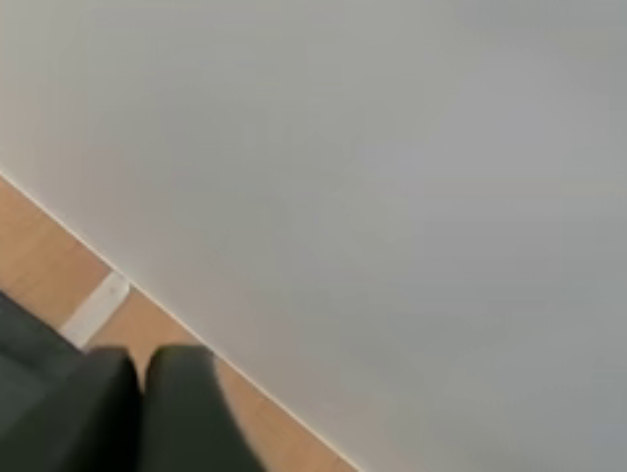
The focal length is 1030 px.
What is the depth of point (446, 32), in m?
0.213
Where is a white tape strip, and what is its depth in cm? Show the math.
Position in the image: (106, 299)
Edges: (68, 340), (125, 277)
Span in pixels = √((125 − 68)² + (340 − 277)²) = 85 px
True span ≈ 3.3 cm
Distance from the camera = focal length × true span ÷ span in pixels = 1030 × 3.3 ÷ 85 = 40.0 cm
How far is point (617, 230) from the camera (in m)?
0.221
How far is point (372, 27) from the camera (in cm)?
22.6
